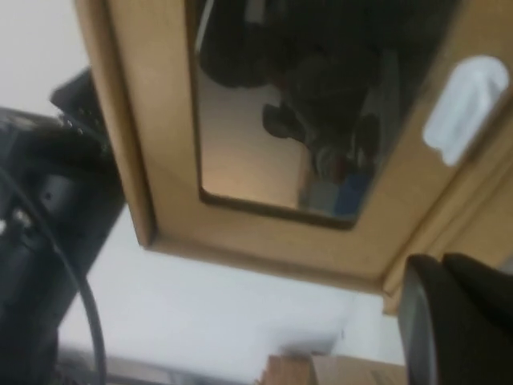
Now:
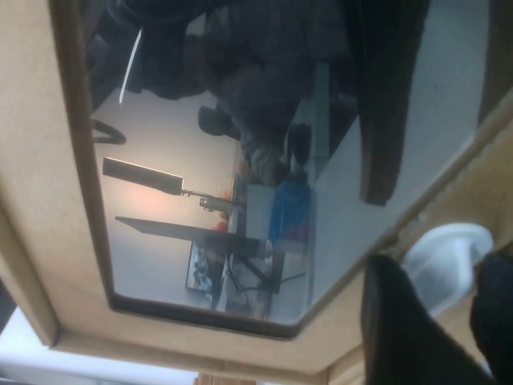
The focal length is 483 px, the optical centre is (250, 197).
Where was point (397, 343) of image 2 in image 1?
on the gripper
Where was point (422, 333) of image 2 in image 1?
on the gripper
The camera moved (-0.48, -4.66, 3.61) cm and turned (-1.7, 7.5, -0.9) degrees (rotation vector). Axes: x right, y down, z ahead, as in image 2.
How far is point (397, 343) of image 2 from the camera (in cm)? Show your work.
In image 1: it moves with the camera, so can't triangulate
Depth by eye ≈ 6.0 cm
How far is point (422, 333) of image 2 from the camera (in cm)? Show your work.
In image 1: it moves with the camera, so can't triangulate
Depth by eye ≈ 6.6 cm
